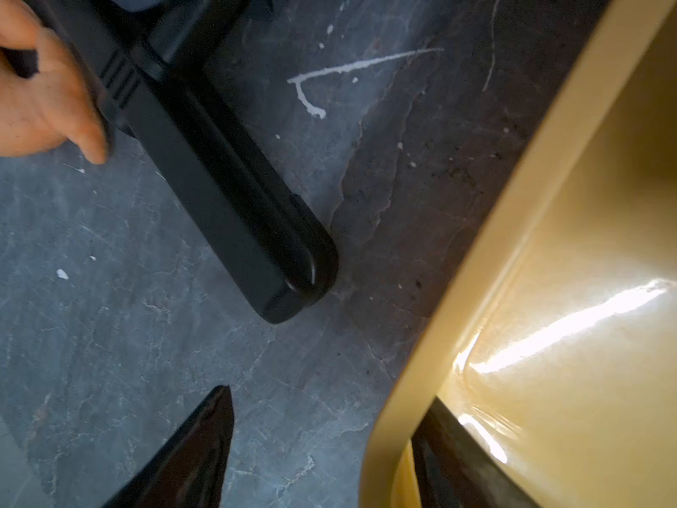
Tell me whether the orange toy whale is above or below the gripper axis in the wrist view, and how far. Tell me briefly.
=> A correction of 3.0 in up.
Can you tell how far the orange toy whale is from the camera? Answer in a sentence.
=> It's roughly 5.8 in from the lens.
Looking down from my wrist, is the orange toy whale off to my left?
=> Yes
